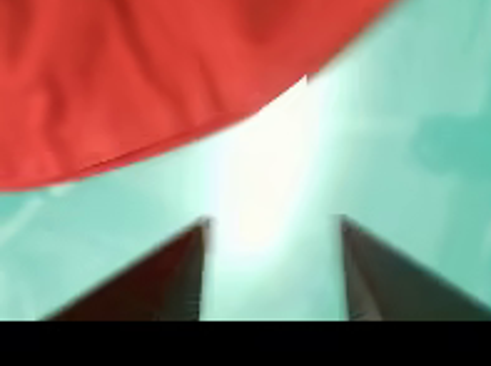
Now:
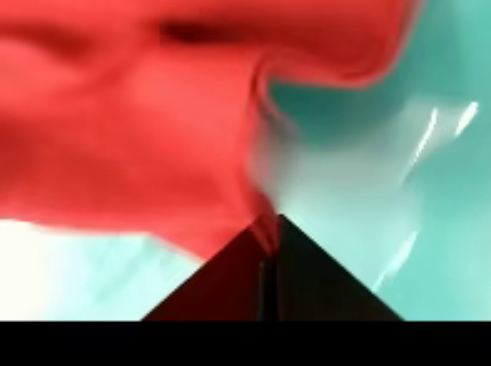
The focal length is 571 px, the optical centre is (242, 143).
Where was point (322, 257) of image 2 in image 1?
on the gripper
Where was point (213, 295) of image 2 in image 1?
on the gripper
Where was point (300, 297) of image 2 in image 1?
on the gripper
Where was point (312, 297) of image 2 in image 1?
on the gripper
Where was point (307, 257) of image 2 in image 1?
on the gripper
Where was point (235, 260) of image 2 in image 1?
on the gripper
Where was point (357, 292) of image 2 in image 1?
on the gripper
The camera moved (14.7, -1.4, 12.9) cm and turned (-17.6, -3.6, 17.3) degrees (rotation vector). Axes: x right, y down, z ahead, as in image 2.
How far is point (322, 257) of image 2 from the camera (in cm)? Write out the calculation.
Match in image 1: it moves with the camera, so can't triangulate
Depth ≈ 13.4 cm
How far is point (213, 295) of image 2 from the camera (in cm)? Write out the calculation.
Match in image 1: it moves with the camera, so can't triangulate
Depth ≈ 11.4 cm
